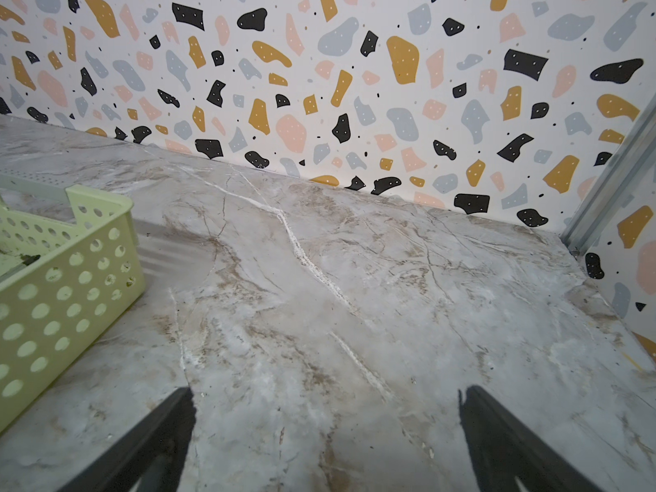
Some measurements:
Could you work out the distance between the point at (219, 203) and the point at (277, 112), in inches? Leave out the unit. 7.5
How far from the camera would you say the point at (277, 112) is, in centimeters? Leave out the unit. 47.1
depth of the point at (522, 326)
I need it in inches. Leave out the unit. 10.7
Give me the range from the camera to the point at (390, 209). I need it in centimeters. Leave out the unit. 42.8
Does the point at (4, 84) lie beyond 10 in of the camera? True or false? True.
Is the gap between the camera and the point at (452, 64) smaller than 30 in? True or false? True.
